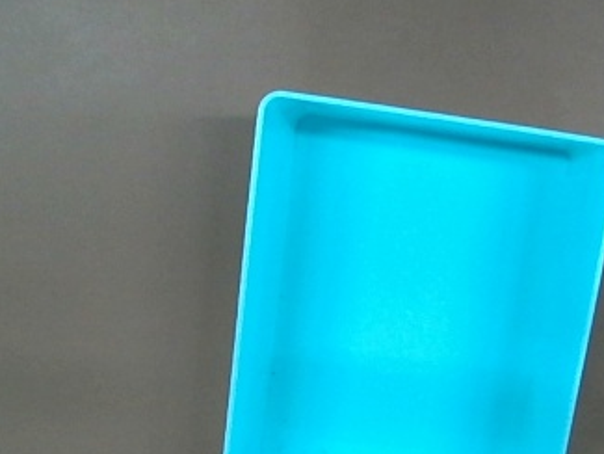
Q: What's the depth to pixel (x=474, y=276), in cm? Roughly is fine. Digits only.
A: 56
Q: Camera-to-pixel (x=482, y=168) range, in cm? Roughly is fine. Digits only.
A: 55
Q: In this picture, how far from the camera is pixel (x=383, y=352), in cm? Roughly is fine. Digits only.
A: 58
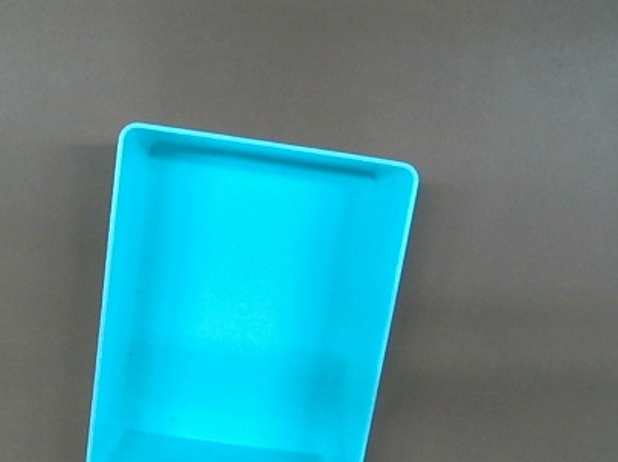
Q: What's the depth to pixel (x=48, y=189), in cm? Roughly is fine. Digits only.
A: 54
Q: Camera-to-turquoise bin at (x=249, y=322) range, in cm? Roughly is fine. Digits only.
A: 58
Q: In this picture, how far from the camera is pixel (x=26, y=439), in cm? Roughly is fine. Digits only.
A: 57
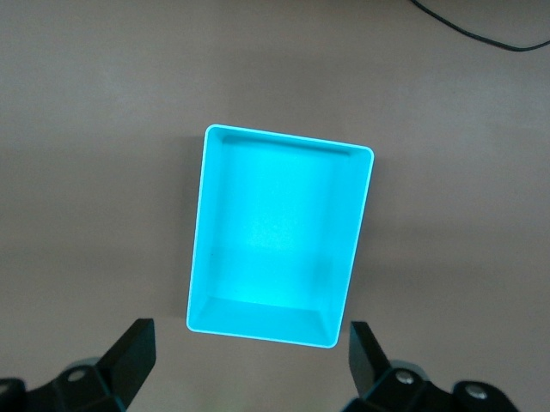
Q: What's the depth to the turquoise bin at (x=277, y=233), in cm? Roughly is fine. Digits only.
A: 58
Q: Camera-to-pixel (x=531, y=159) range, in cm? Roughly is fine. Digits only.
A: 57
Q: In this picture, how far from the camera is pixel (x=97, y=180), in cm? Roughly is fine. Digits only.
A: 57
